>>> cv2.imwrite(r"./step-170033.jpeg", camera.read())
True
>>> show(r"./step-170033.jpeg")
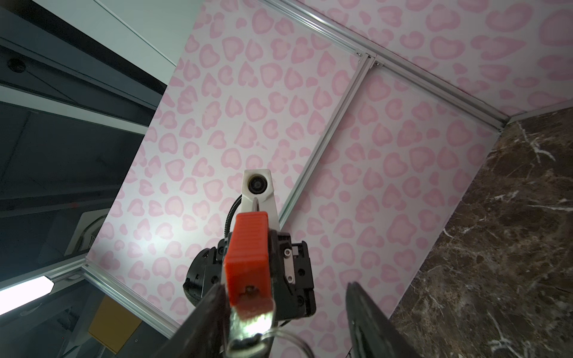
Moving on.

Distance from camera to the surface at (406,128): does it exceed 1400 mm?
no
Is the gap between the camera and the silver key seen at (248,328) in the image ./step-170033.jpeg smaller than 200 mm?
yes
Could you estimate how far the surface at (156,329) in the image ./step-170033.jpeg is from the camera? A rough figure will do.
742 mm from the camera.
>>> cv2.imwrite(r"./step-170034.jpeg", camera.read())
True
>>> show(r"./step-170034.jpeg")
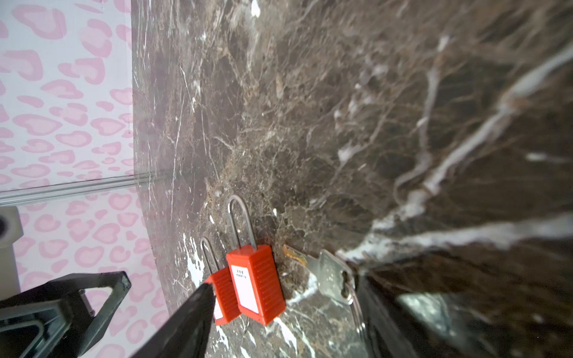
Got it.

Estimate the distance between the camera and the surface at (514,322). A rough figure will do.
Roughly 60 mm from the viewpoint.
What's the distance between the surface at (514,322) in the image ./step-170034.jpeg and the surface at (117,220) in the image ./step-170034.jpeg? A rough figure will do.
Estimated: 989 mm.
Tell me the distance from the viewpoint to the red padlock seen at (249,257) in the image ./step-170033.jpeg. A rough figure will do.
Roughly 93 mm.
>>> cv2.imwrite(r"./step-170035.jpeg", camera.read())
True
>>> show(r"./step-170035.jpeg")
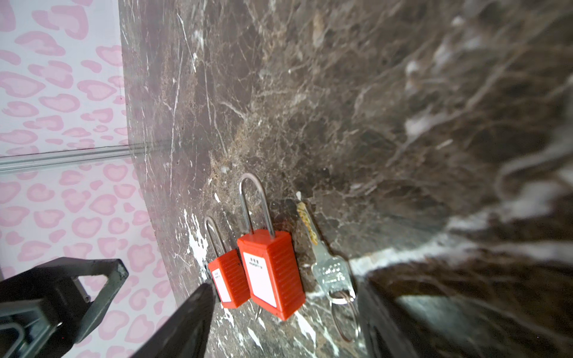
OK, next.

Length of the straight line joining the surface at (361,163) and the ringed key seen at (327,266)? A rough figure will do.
I get 59 mm.
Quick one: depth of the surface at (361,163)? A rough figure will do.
Depth: 85 mm.
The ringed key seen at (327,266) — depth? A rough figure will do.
I'd estimate 112 mm.
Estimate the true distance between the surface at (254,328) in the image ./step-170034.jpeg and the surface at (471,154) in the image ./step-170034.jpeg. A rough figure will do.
Best guess: 213 mm.
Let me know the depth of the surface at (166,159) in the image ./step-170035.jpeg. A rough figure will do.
Roughly 332 mm.
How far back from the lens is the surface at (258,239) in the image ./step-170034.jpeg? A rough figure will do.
About 162 mm from the camera.
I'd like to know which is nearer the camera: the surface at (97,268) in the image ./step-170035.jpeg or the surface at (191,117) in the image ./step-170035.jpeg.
Should be the surface at (97,268) in the image ./step-170035.jpeg.
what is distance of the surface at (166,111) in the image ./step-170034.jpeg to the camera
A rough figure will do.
Somewhere near 295 mm.
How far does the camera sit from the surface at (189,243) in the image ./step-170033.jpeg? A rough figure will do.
Looks like 689 mm.
